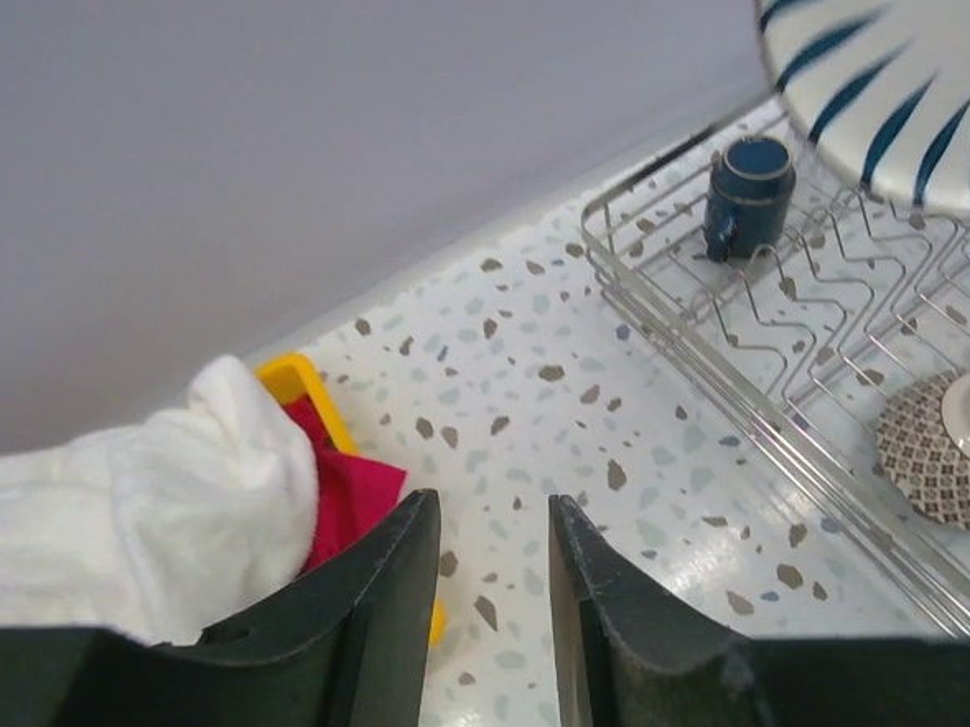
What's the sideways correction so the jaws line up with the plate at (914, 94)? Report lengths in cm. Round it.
right 17 cm
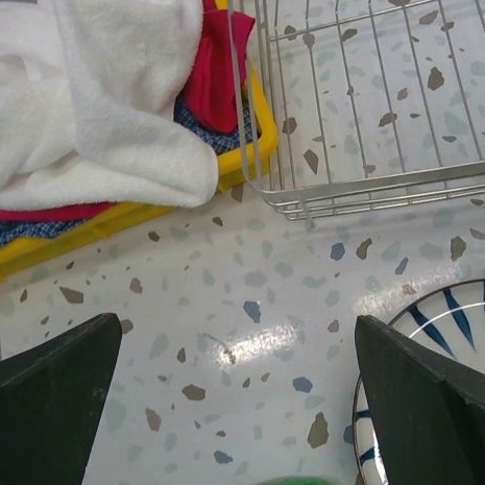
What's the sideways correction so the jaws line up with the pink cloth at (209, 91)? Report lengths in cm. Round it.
left 3 cm
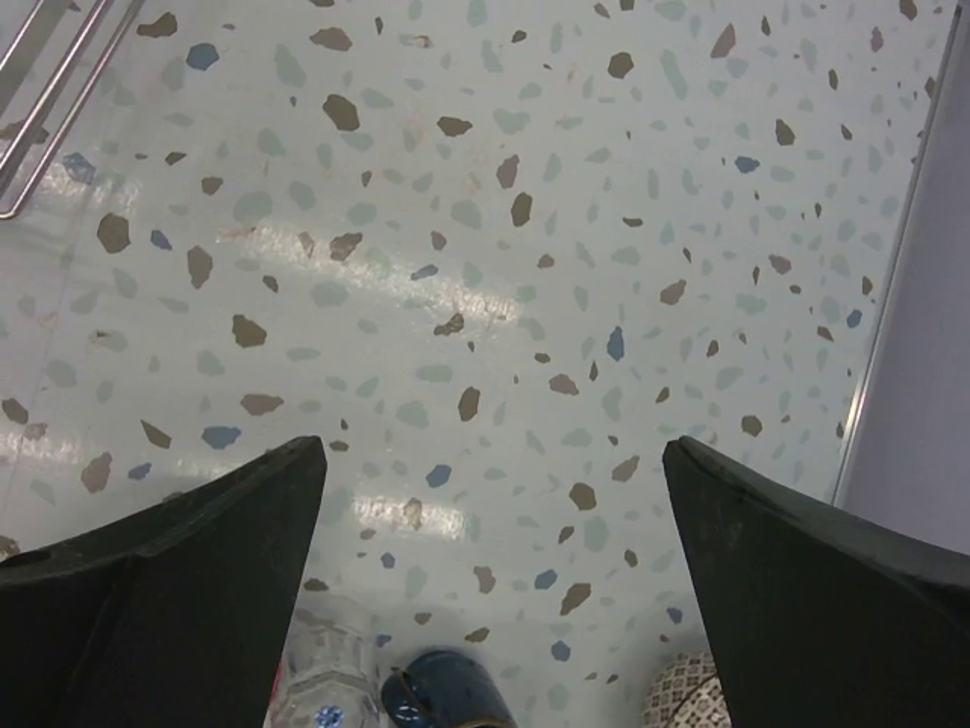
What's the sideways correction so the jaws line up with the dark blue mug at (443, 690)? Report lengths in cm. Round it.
left 3 cm
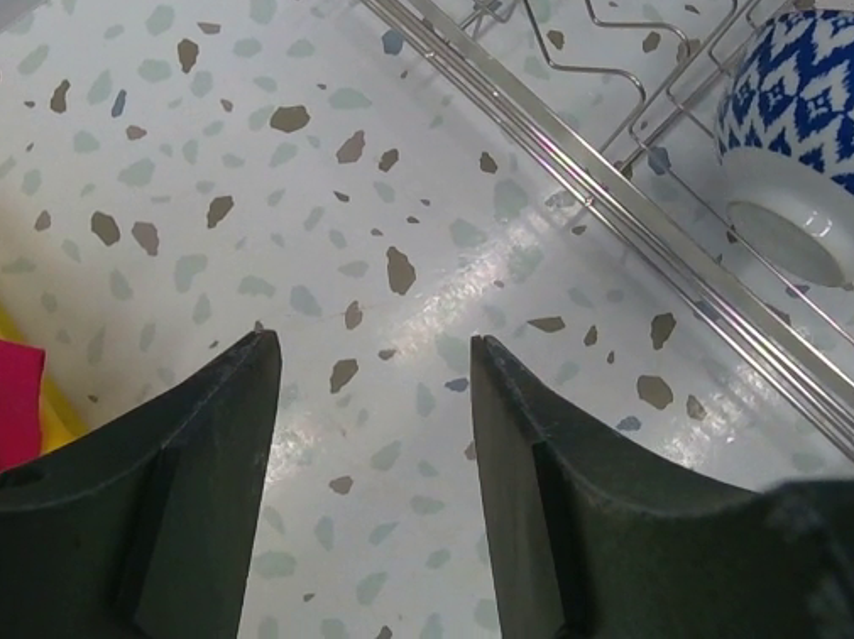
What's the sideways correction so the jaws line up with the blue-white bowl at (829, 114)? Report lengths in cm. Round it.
right 14 cm
